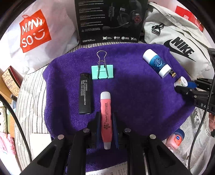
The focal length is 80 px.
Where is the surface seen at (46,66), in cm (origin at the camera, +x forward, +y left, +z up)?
(18.9, 17.9, 8.1)

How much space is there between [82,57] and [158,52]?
0.227m

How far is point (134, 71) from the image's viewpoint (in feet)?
0.564

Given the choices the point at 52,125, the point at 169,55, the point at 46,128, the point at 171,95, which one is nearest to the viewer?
the point at 52,125

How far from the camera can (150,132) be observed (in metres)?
0.113

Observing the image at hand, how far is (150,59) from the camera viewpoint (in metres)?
0.165

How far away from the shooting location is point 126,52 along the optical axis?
18.6 centimetres

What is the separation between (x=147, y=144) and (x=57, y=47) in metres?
0.260

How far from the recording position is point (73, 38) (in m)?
0.197

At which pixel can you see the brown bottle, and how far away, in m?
(172,73), 0.168 m

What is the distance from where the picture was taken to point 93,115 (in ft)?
0.417

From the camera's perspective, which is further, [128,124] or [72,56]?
[72,56]

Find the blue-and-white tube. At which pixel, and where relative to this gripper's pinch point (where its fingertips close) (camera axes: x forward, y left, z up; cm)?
[156, 63], offset (2.5, -11.7, 10.4)

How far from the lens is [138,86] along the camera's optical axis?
0.504ft

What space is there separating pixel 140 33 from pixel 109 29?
0.378ft

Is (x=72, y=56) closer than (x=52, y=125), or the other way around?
(x=52, y=125)

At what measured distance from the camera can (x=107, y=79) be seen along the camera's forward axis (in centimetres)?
15.9

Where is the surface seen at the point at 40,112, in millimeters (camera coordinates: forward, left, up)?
(130, 140, -39)
